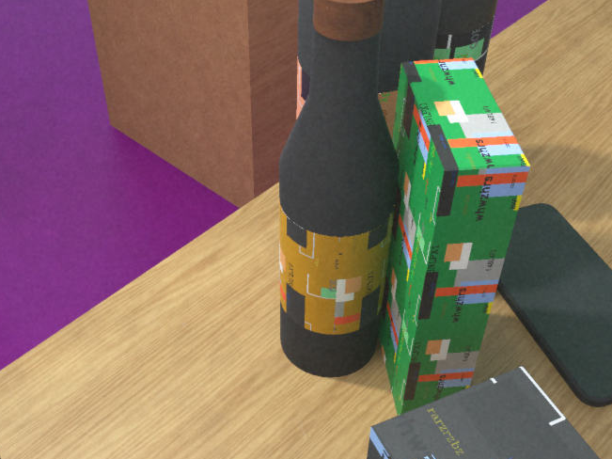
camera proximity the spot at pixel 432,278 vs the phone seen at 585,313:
spot at pixel 432,278
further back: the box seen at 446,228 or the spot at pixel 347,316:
spot at pixel 347,316
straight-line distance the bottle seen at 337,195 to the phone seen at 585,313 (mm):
214
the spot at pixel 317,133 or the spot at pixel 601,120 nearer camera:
spot at pixel 317,133
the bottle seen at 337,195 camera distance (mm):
365
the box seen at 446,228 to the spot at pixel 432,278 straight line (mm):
32
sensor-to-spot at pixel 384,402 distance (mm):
448
